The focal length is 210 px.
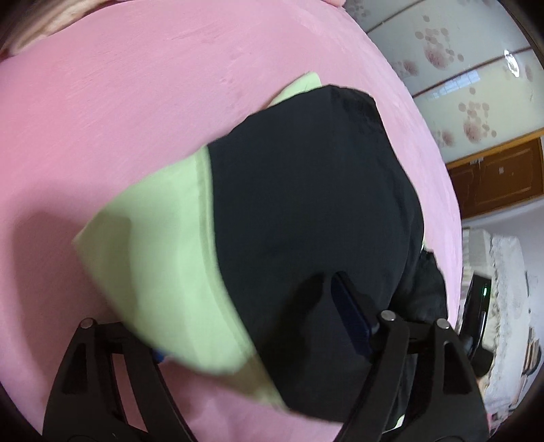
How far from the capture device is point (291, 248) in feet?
0.459

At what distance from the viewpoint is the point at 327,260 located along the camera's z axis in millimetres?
151
